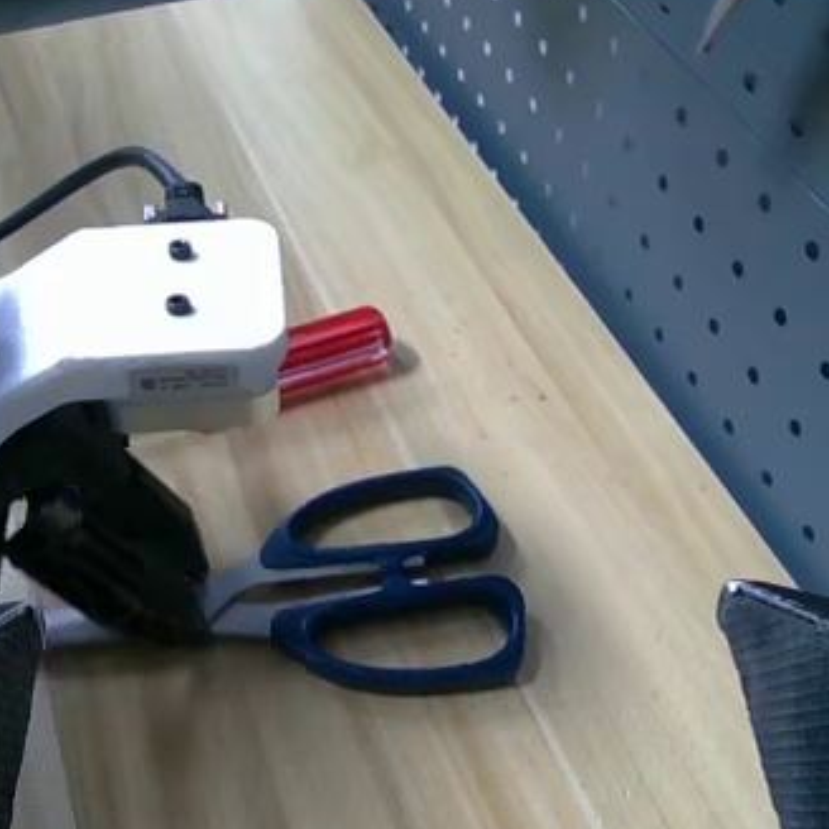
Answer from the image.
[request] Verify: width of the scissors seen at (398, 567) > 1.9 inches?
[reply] yes
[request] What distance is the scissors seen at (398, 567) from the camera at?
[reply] Looks like 12 inches.
